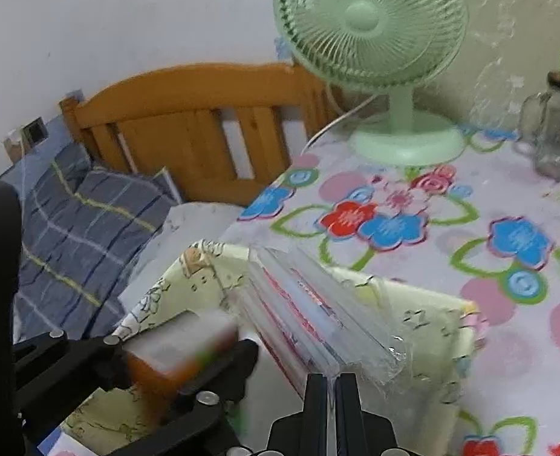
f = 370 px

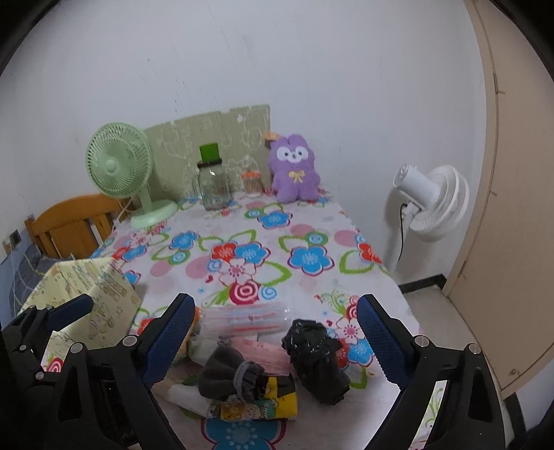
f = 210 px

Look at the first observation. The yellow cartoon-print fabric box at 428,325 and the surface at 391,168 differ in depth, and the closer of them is the yellow cartoon-print fabric box at 428,325.
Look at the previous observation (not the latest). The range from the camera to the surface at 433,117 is 54.0 cm.
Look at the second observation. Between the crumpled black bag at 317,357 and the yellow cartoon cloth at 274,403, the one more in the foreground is the yellow cartoon cloth.
